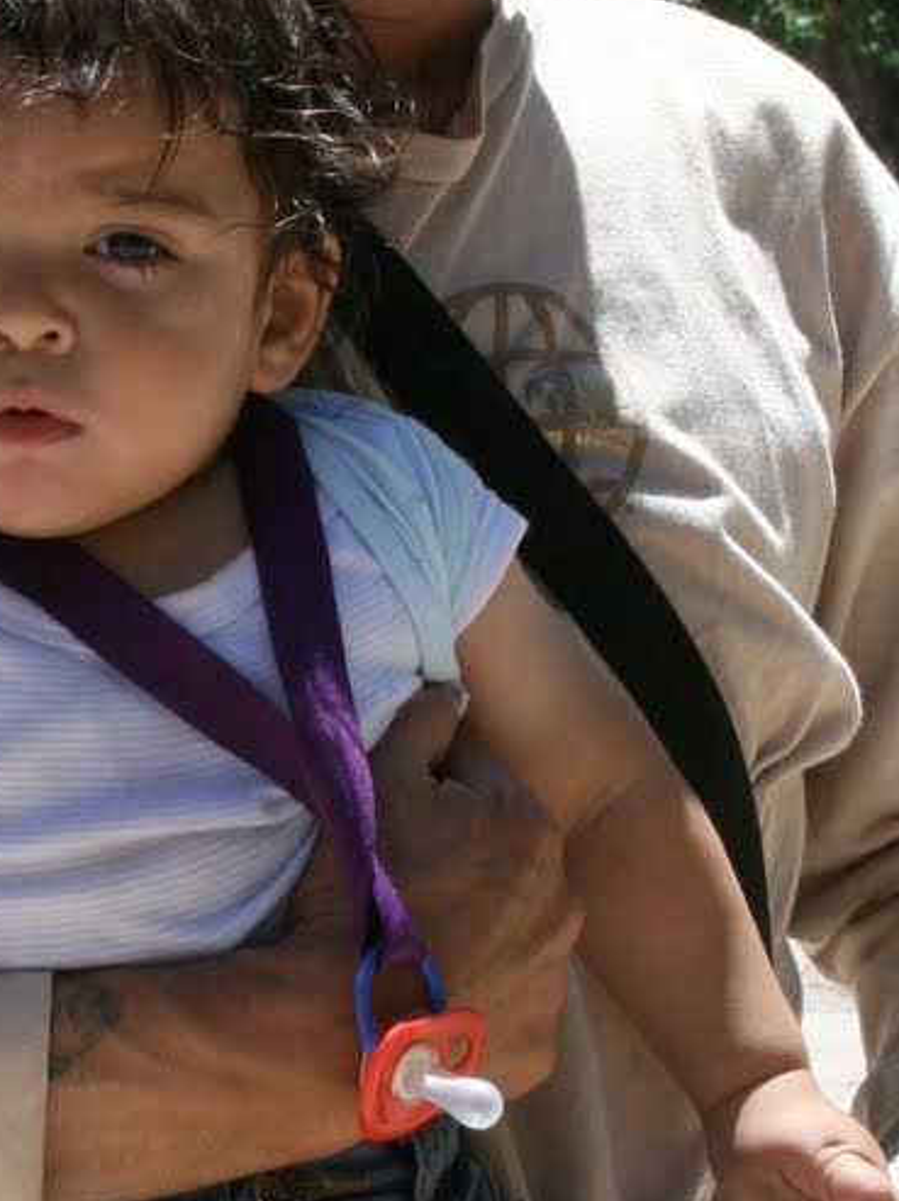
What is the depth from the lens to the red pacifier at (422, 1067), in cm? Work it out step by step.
Edge pixels: (357, 1098), (504, 1098)
Actual size across the line of sight ≈ 5.8 cm
Size in pixels = 504 − 357 = 147 px
Focal length ≈ 4490 px
Depth = focal length × actual size / size in pixels = 4490 × 5.8 / 147 = 177.2 cm
